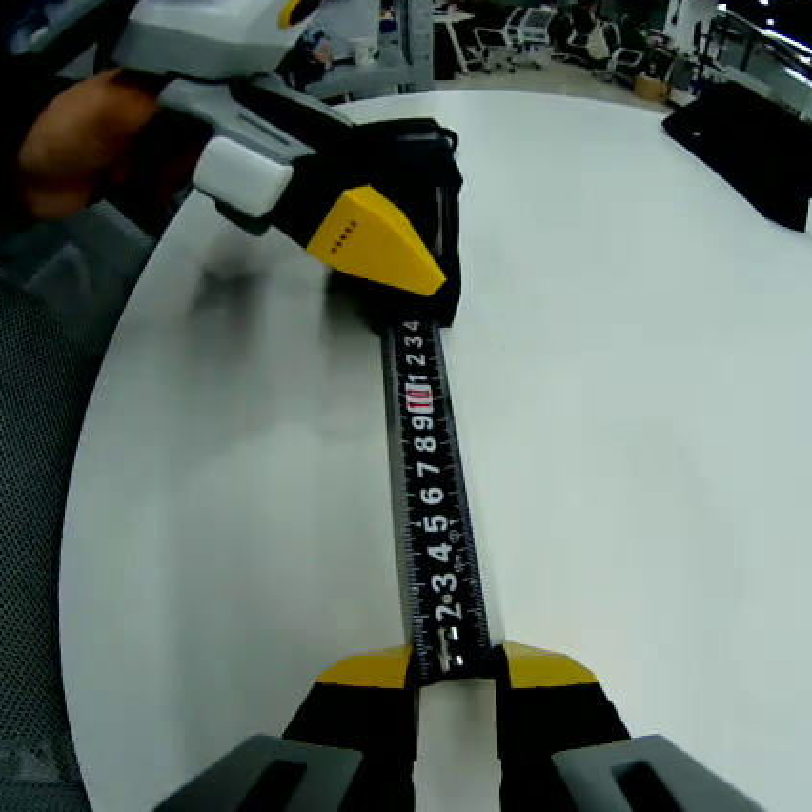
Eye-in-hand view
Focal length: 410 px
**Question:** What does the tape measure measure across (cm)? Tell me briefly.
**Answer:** In reality, the tape measure is 2.3 cm wide.

